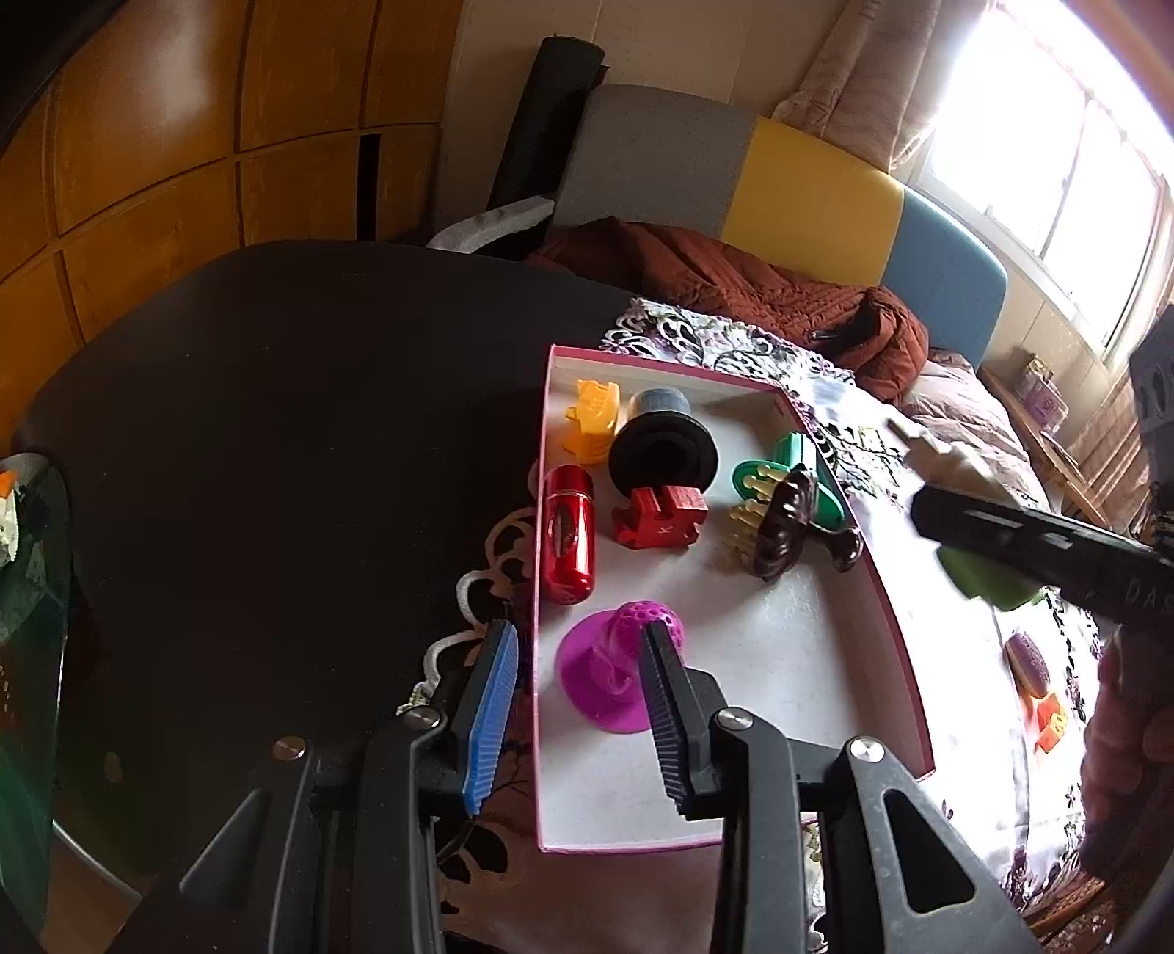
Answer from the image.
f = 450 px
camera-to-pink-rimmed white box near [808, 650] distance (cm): 21
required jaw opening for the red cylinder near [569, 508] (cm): 2
